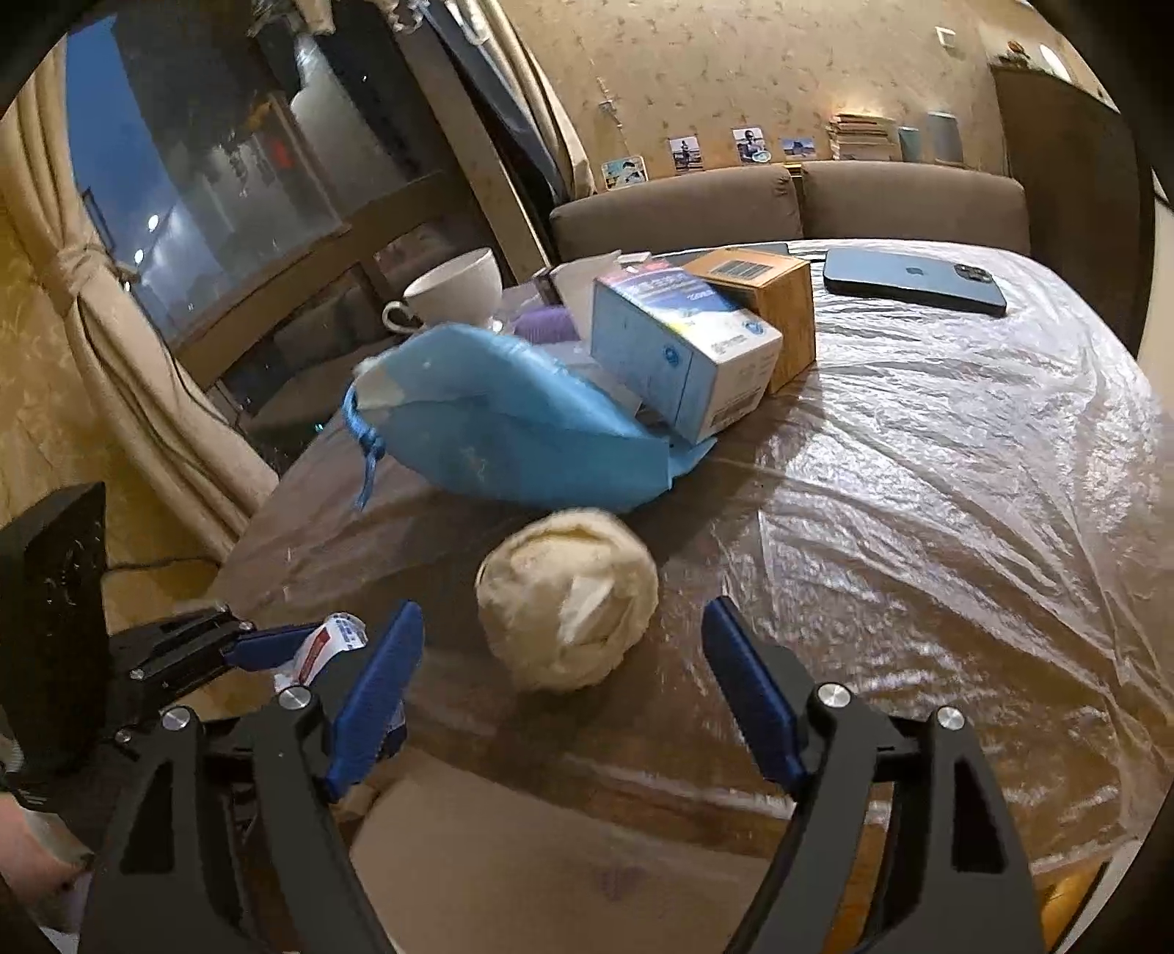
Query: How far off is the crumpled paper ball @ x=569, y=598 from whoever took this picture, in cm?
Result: 11.1 cm
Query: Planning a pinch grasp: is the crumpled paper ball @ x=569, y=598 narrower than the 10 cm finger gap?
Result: Yes
